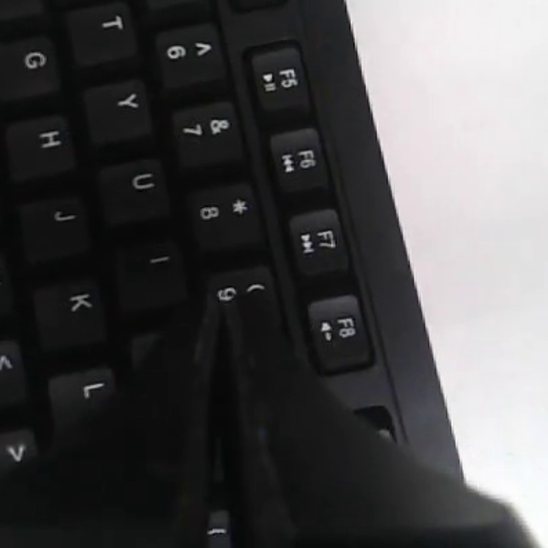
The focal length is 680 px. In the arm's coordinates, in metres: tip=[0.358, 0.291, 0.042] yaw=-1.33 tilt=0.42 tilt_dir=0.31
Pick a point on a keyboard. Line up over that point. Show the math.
Keyboard: at (69, 112)
Spot straight below the gripper: (219, 356)
Error right in the picture ≈ -0.035 m
Error up in the picture ≈ 0.052 m
Picture right, in the arm's axes = (cos(yaw), sin(yaw)) = (cos(-1.33), sin(-1.33)) = (0.238, -0.971)
Picture up, in the arm's axes = (-sin(yaw), cos(yaw)) = (0.971, 0.238)
Move = error right × picture right + error up × picture up = -0.035 × (0.238, -0.971) + 0.052 × (0.971, 0.238) = (0.042, 0.046) m
Target = tip + move = (0.358, 0.291) + (0.042, 0.046) = (0.400, 0.337) m
Distance to move = √(0.042² + 0.046²) = 0.062 m
Lined up before moving (within 0.02 m)? 0.062 ≥ 0.02, so no
